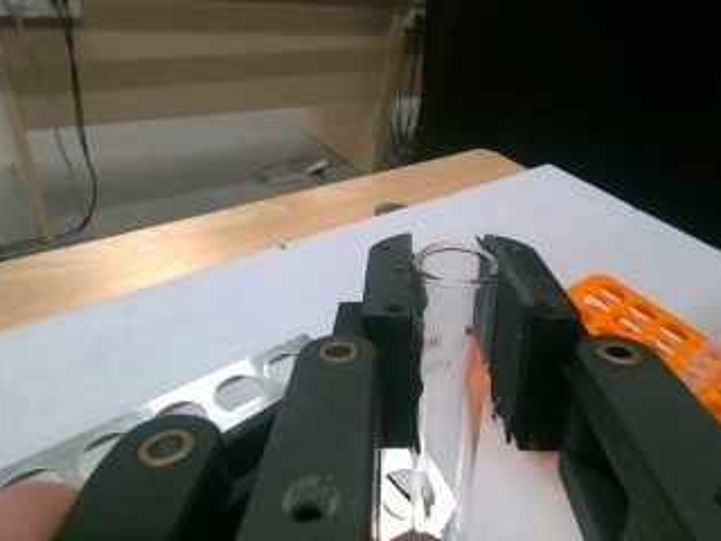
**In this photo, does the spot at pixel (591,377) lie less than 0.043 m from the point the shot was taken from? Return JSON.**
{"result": false}

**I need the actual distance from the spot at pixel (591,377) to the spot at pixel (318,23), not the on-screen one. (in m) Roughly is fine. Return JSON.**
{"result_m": 1.7}

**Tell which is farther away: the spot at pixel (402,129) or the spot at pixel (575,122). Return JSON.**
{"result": "spot at pixel (402,129)"}

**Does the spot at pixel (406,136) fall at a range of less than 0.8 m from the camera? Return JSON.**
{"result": false}

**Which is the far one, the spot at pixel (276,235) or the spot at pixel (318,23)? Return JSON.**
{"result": "spot at pixel (318,23)"}

